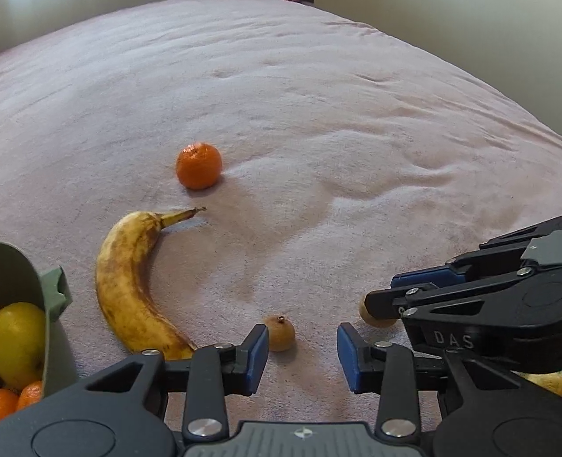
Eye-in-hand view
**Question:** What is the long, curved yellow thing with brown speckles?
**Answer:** It is a ripe banana.

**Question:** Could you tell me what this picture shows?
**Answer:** Black robotic grippers reach over a pale, wrinkled cloth where several pieces of fruit are laid out beside a green container.

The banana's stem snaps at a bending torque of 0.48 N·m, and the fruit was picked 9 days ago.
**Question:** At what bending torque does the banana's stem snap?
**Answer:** 0.48 N·m

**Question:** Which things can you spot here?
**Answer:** I can see a banana, some orange citrus fruit, small brown round fruits, a green container with fruit in it, a pale cloth and black gripper parts.

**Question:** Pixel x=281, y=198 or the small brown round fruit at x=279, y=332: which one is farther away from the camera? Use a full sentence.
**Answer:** Between pixel x=281, y=198 and the small brown round fruit at x=279, y=332, the object deeper in the scene is pixel x=281, y=198.

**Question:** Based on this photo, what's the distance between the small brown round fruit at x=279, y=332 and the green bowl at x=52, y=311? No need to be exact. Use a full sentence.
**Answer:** The segment joining the small brown round fruit at x=279, y=332 and the green bowl at x=52, y=311 has a length of 14 centimeters.

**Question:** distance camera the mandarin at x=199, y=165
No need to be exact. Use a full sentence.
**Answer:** In camera coordinates, the mandarin at x=199, y=165 has a depth of 31 centimeters.

